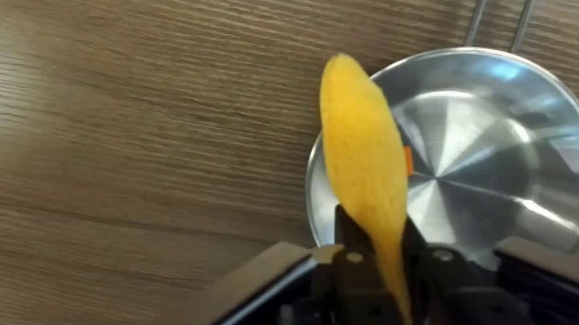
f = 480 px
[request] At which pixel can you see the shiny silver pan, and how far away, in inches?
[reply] (484, 168), 9.6 inches
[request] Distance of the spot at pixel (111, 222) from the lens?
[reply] 11.5 inches
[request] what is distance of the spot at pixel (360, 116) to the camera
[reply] 6.5 inches
